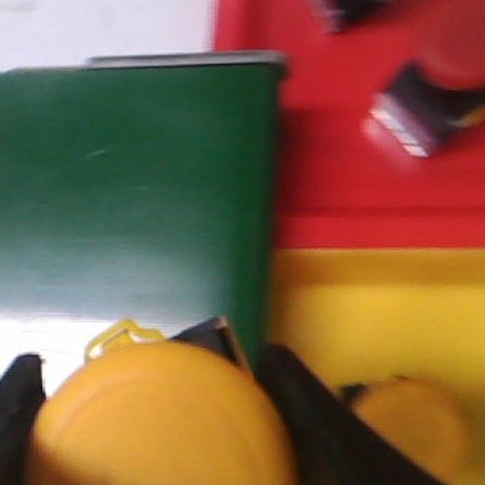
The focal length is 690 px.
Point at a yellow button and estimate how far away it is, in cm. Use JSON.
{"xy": [160, 457], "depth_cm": 8.9}
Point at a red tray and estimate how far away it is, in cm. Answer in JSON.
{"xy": [352, 191], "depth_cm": 32.0}
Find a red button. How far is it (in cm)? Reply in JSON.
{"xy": [471, 36], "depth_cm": 25.2}
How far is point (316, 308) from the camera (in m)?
0.312
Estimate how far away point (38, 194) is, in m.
0.274
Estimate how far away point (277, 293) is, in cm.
31.6
